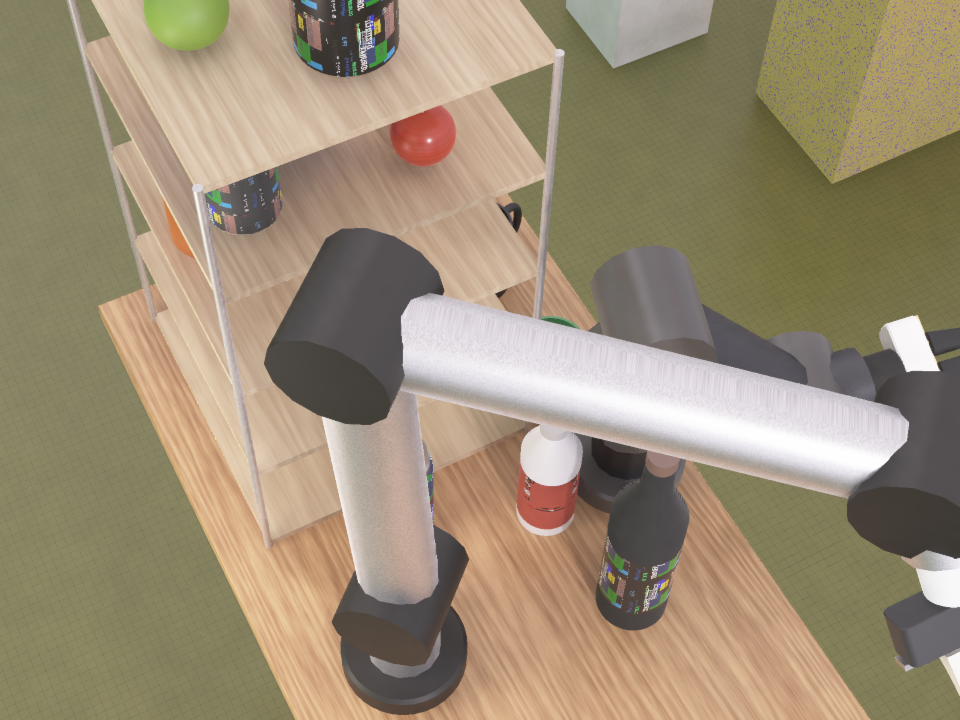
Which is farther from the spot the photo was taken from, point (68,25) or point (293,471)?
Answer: point (68,25)
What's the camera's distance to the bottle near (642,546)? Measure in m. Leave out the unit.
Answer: 1.51
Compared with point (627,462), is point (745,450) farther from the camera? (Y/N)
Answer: N
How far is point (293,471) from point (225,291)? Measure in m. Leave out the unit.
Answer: 0.45
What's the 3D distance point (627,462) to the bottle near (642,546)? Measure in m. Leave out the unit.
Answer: 0.20
